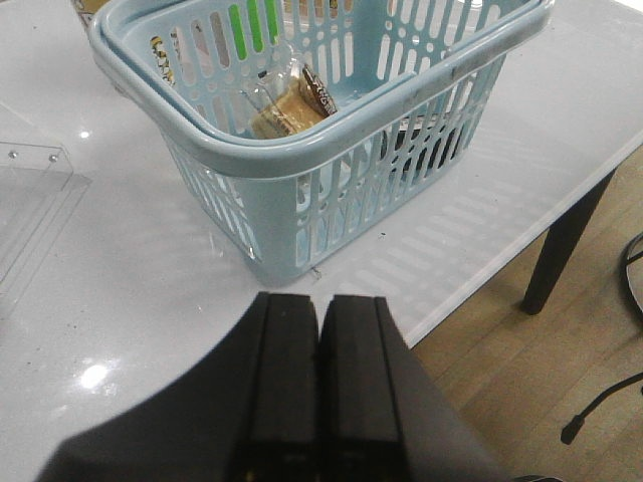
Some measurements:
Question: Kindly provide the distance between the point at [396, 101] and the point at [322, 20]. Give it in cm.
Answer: 25.2 centimetres

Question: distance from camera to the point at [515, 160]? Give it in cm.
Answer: 52.5 centimetres

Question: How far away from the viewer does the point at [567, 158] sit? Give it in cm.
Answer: 52.5 centimetres

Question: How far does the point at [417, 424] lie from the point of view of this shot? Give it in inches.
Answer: 2.8 inches

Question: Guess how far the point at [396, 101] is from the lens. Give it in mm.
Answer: 298 millimetres

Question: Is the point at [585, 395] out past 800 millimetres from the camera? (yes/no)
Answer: Yes

